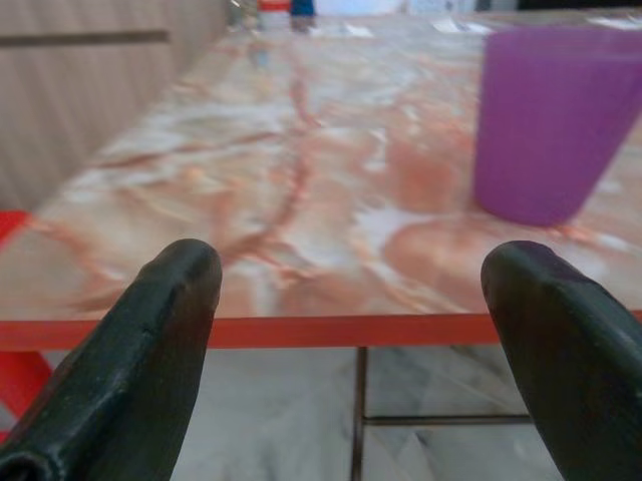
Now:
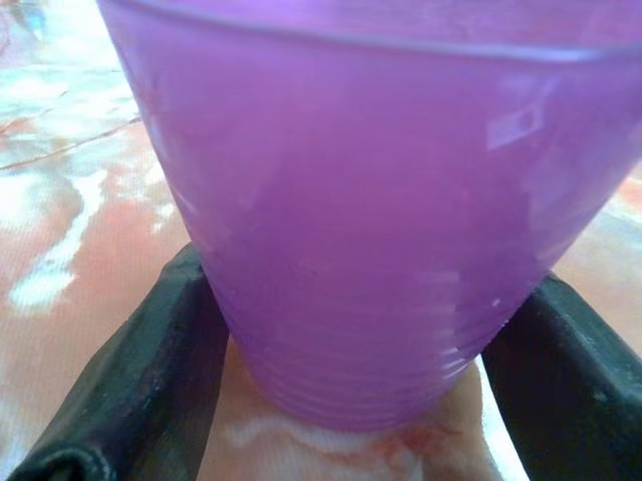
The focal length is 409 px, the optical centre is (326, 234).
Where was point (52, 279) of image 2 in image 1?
[377, 162]
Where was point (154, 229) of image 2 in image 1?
[419, 152]
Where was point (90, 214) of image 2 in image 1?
[384, 144]
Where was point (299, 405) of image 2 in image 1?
[505, 202]
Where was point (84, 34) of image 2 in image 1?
[340, 63]
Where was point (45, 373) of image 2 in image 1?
[388, 187]
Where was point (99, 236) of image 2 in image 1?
[392, 152]
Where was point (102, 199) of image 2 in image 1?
[387, 139]
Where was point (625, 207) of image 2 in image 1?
out of view
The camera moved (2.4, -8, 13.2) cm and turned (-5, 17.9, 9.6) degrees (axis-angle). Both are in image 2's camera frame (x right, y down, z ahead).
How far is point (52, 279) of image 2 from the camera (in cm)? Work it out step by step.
In image 1: (377, 162)
Lens distortion: small
Corrected for the turn = (377, 162) rotated by (5, -17.9, -9.6) degrees = (232, 126)
Parallax in x = 232 − 52 = 180 px
Pixels from centre = 232 − 326 = -94 px
Depth = (focal length × move right − pixels from centre × move ahead) ÷ parallax = (409 × 2.4 − (-94) × 13.2) ÷ 180 = (981.6 − (-1240.8)) ÷ 180 = 2222.4 ÷ 180 = 12.3 cm
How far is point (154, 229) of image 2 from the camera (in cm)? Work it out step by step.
In image 1: (419, 152)
Lens distortion: small
Corrected for the turn = (419, 152) rotated by (5, -17.9, -9.6) degrees = (273, 112)
Parallax in x = 273 − 154 = 119 px
Pixels from centre = 273 − 326 = -53 px
Depth = (focal length × move right − pixels from centre × move ahead) ÷ parallax = (409 × 2.4 − (-53) × 13.2) ÷ 119 = (981.6 − (-699.6)) ÷ 119 = 1681.2 ÷ 119 = 14.1 cm
